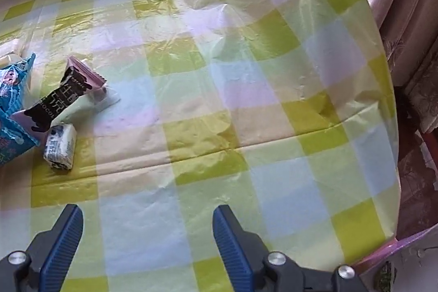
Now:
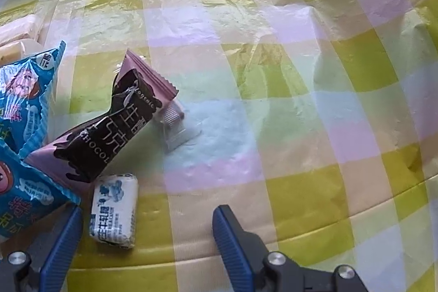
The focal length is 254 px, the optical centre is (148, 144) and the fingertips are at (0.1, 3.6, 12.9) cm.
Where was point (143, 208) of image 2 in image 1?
[79, 145]
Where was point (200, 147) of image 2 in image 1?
[118, 108]
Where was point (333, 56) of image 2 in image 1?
[238, 38]
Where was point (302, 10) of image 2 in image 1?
[216, 8]
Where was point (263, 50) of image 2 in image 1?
[175, 43]
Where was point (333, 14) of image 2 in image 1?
[243, 5]
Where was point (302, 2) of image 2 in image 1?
[218, 2]
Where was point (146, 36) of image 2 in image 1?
[92, 46]
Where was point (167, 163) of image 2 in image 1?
[96, 119]
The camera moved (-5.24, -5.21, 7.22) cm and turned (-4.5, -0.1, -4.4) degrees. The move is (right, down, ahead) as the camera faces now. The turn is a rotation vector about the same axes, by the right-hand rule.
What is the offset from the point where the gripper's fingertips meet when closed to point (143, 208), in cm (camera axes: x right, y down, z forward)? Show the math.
In image 1: (79, 145)
Lens distortion: small
Without the rotation = (79, 145) rotated by (4.5, 0.1, 4.4) degrees = (80, 120)
Shift in y = 120 − 208 = -88 px
Pixels from centre = 120 − 144 = -24 px
Depth = (focal length × move down − pixels from centre × move ahead) / shift = (254 × (-5.21) − (-24) × 7.22) / (-88) = (-1323.34 − (-173.28)) / (-88) = -1150.06 / (-88) = 13.1 cm
Right of the camera = (x − centre x) × depth / focal length = (143 − 148) × 13.1 / 254 = -0.3 cm
Down from the camera = (y − centre y) × depth / focal length = (208 − 144) × 13.1 / 254 = 3.3 cm
From the fingertips = (right, down, depth) − fingertips = (-0.3, 3.3, 13.1) − (0.1, 3.6, 12.9) = (-0.4, -0.3, 0.2) cm
If I closed now, would that point be between the fingertips? yes
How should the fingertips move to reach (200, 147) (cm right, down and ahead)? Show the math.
In image 1: (118, 108)
Lens distortion: small
Without the rotation = (118, 108) rotated by (4.5, 0.1, 4.4) degrees = (122, 85)
Shift in x = 122 − 200 = -78 px
Pixels from centre = 122 − 148 = -26 px
Depth = (focal length × move right − pixels from centre × move ahead) / shift = (254 × (-5.24) − (-26) × 7.22) / (-78) = (-1330.96 − (-187.72)) / (-78) = -1143.24 / (-78) = 14.7 cm
Right of the camera = (x − centre x) × depth / focal length = (200 − 148) × 14.7 / 254 = 3.0 cm
Down from the camera = (y − centre y) × depth / focal length = (147 − 144) × 14.7 / 254 = 0.2 cm
From the fingertips = (right, down, depth) − fingertips = (3.0, 0.2, 14.7) − (0.1, 3.6, 12.9) = (2.9, -3.4, 1.8) cm
If I closed now, would that point be between the fingertips? no
